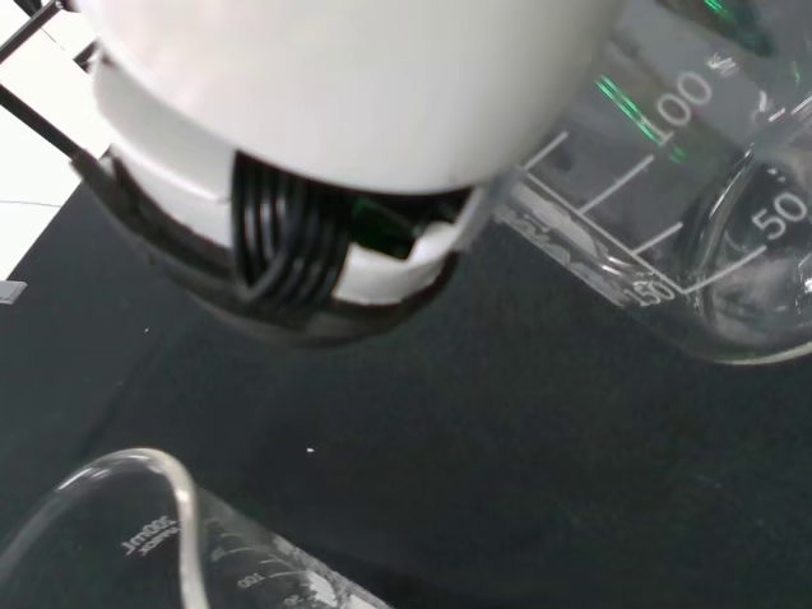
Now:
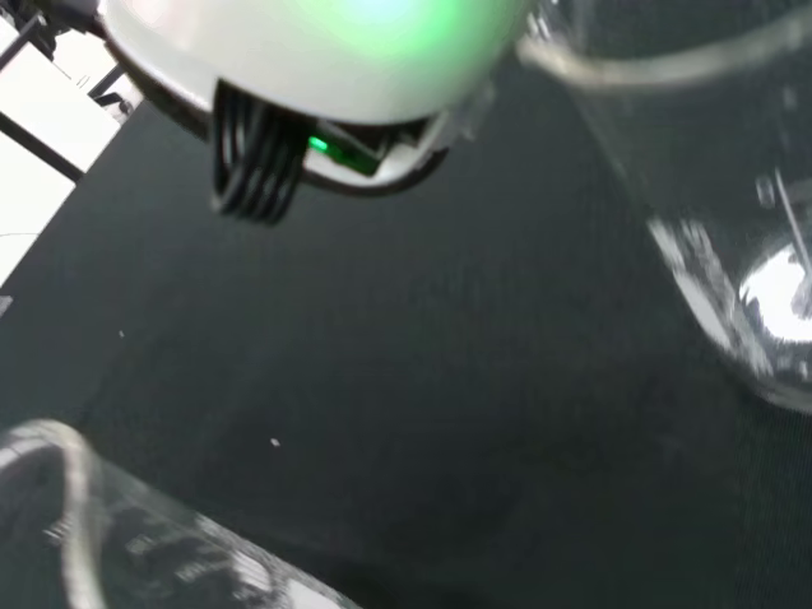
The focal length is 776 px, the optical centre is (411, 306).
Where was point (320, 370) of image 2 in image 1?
[353, 383]
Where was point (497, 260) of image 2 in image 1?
[527, 291]
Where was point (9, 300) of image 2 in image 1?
[23, 285]
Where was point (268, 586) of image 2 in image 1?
[334, 601]
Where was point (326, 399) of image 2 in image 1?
[361, 412]
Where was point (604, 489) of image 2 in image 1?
[632, 518]
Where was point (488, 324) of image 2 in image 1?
[519, 352]
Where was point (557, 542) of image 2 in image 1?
[588, 563]
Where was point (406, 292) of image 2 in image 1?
[437, 314]
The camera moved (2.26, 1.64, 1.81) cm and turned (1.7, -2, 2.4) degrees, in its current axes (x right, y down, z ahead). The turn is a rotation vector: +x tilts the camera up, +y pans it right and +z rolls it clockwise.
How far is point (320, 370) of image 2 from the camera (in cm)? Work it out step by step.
In image 1: (353, 383)
Lens distortion: small
Corrected for the turn = (353, 383) rotated by (-1.7, 2, -2.4) degrees = (384, 408)
Shift in x = 384 − 320 = 64 px
Pixels from centre = 384 − 411 = -27 px
Depth = (focal length × move right − pixels from centre × move ahead) / shift = (776 × 2.26 − (-27) × 1.81) / 64 = (1753.76 − (-48.87)) / 64 = 1802.63 / 64 = 28.2 cm
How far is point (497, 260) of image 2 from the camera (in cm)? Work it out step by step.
In image 1: (527, 291)
Lens distortion: small
Corrected for the turn = (527, 291) rotated by (-1.7, 2, -2.4) degrees = (555, 309)
Shift in x = 555 − 497 = 58 px
Pixels from centre = 555 − 411 = 144 px
Depth = (focal length × move right − pixels from centre × move ahead) / shift = (776 × 2.26 − 144 × 1.81) / 58 = (1753.76 − 260.64) / 58 = 1493.12 / 58 = 25.7 cm
